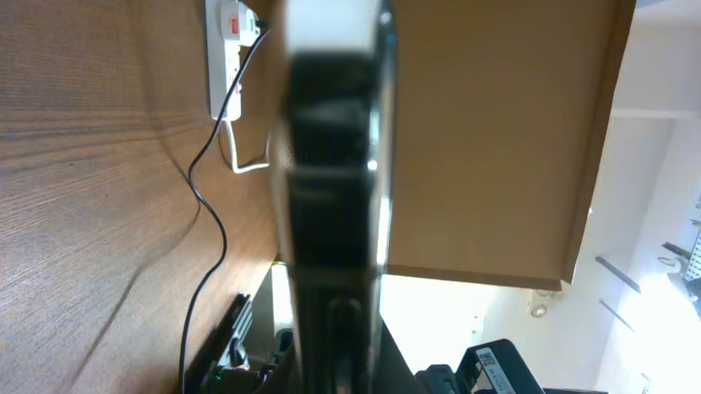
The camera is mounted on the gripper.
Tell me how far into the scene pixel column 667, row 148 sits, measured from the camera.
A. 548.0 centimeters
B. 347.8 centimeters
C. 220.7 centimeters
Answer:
C.
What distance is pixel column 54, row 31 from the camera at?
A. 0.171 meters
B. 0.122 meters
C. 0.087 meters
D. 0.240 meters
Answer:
D.
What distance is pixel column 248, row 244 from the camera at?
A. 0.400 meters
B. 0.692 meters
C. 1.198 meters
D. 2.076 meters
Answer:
B.
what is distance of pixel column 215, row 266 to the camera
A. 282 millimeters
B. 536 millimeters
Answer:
B.
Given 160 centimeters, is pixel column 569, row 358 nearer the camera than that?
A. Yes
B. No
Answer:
B.
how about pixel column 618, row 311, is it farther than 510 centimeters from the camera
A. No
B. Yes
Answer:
A.
